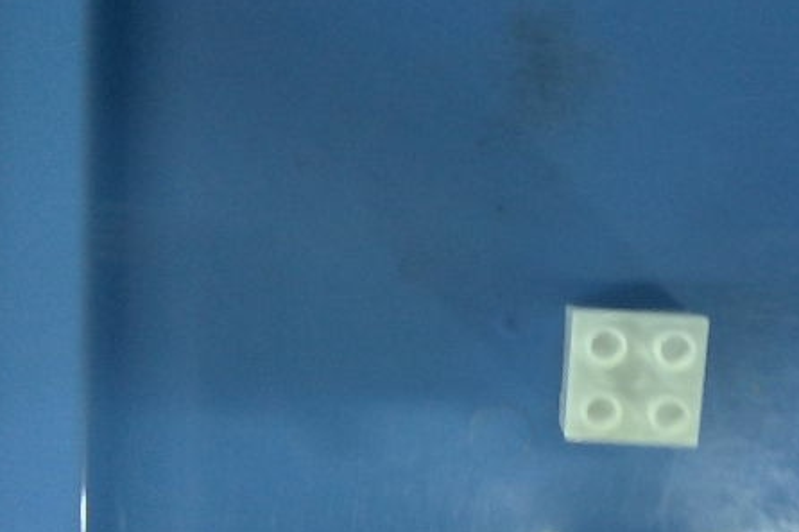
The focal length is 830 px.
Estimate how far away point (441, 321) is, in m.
0.228
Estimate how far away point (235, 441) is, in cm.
22.9
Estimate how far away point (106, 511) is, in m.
0.228
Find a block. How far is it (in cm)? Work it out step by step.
Pixel: (635, 364)
Opposite edges: (562, 373), (702, 381)
Size in the image = sqrt((702 - 562)^2 + (381 - 373)^2) = 140 px
Physical size: about 3.6 cm
Depth = focal length * physical size / size in the image = 830 * 3.6 / 140 = 21.3 cm
